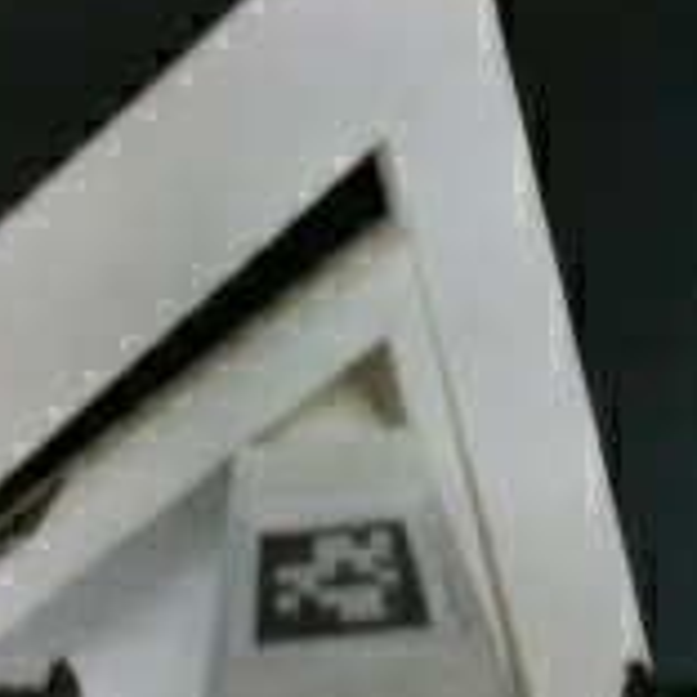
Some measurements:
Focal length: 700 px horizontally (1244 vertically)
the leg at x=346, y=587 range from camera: 3.6 in
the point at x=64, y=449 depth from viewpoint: 5.2 in
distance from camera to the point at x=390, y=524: 4.0 in
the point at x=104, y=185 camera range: 4.3 in
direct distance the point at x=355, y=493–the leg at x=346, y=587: 0.8 in
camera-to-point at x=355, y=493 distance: 4.3 in
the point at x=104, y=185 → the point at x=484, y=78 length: 2.4 in
